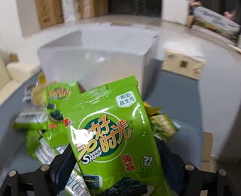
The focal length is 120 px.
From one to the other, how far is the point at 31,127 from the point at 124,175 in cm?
21.1

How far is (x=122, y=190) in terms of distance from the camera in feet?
0.266

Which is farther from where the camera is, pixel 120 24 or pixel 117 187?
pixel 120 24

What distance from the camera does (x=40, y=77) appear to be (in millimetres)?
333

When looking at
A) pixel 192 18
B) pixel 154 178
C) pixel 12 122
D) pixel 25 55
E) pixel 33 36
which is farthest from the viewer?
pixel 25 55

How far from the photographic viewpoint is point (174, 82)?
337 millimetres

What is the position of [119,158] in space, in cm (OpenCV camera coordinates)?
(0.0, 4.7, 8.9)

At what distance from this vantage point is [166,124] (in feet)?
0.639

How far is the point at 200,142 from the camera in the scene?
19.4 cm

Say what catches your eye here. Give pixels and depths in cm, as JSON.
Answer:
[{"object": "glossy green seaweed snack packet", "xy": [116, 146], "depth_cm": 9.1}, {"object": "grey counter", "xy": [183, 143], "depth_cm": 19.3}]

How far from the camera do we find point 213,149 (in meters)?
0.610

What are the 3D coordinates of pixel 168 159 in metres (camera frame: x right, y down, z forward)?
(0.037, 0.045, 0.080)

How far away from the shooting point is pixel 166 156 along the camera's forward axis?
84 mm

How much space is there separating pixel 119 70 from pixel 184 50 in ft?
0.786

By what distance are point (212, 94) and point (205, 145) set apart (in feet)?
0.969

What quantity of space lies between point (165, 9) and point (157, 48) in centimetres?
51.2

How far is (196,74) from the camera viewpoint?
1.116ft
